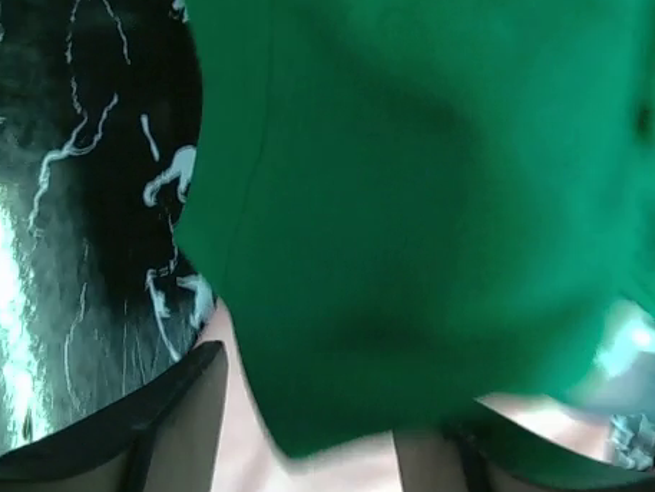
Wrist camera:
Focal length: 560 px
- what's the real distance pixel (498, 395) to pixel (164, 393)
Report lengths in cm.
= 6.1
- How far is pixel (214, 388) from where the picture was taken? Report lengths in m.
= 0.127
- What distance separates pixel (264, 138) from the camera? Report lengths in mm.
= 108
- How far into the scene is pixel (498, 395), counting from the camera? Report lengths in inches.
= 3.8
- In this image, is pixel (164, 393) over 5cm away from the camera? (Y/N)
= Y
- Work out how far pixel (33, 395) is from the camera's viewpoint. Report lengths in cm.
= 15.4
